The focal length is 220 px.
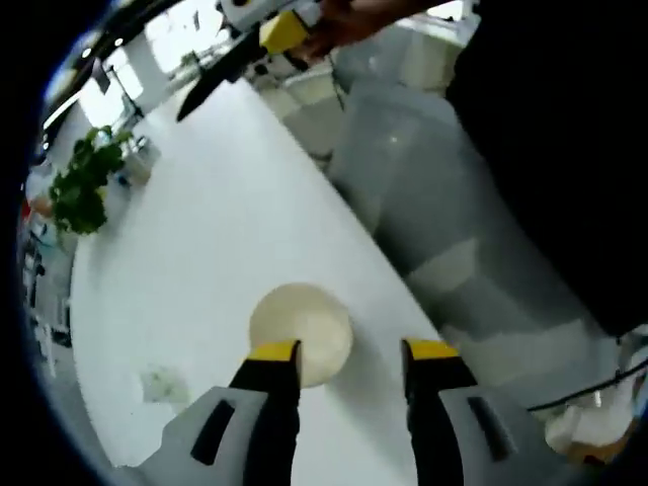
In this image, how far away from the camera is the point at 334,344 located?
0.407ft

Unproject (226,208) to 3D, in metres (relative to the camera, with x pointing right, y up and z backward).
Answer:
(-0.198, 0.068, -0.313)

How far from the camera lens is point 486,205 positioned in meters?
0.167

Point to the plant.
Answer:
(86, 187)

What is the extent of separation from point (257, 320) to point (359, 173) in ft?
0.737

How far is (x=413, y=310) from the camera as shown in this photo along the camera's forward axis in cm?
23.1

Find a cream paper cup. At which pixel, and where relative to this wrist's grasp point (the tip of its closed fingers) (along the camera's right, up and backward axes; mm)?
(301,323), offset (-27, 2, -8)

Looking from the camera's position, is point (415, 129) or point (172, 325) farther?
point (172, 325)

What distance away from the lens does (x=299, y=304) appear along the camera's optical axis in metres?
0.138

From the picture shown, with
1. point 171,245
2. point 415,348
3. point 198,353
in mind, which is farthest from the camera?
point 171,245

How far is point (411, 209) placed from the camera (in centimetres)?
23.7

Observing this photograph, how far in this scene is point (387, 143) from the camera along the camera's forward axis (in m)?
0.230

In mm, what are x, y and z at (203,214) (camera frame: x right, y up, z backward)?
(-251, 61, -314)

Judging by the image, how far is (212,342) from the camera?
0.743ft

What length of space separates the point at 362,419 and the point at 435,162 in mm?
286

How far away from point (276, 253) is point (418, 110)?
0.794 feet

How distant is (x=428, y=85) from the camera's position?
1.716 m

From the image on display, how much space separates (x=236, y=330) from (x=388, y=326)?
18.6 cm

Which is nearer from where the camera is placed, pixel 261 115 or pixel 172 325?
pixel 172 325
